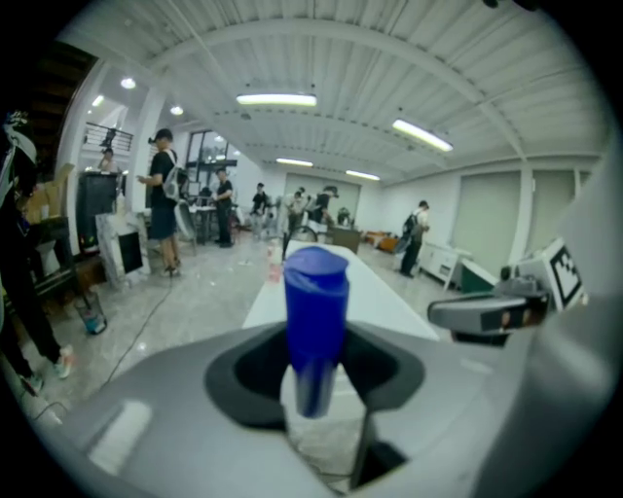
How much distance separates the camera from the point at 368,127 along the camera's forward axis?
2.370 m

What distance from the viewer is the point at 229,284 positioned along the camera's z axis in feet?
5.145

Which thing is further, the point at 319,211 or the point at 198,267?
the point at 319,211

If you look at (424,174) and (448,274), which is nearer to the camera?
(448,274)

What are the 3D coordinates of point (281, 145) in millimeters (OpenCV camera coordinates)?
(-932, -3176, 3897)

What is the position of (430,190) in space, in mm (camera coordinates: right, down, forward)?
(3481, -1736, 3461)

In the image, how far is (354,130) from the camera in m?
2.393

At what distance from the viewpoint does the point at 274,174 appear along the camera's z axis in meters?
5.031

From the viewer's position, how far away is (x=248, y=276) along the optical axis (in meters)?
1.819

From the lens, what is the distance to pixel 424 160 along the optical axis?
10.047 ft

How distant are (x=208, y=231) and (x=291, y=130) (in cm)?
321.2

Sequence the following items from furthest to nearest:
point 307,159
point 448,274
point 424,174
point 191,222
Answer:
point 307,159, point 424,174, point 448,274, point 191,222

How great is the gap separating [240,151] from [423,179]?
19.056ft

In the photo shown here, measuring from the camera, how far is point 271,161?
486.4 centimetres

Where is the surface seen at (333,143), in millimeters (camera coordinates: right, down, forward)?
(572, -2877, 3468)

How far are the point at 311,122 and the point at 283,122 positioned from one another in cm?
54.2

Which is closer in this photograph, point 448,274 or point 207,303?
point 207,303

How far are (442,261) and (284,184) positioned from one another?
5307 mm

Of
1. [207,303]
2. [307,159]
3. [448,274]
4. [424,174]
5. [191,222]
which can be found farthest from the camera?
[307,159]

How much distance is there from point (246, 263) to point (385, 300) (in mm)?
2096

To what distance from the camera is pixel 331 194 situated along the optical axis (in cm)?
270.4

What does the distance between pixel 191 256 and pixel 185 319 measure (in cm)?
156.4

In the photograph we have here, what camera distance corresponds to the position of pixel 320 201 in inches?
103.79
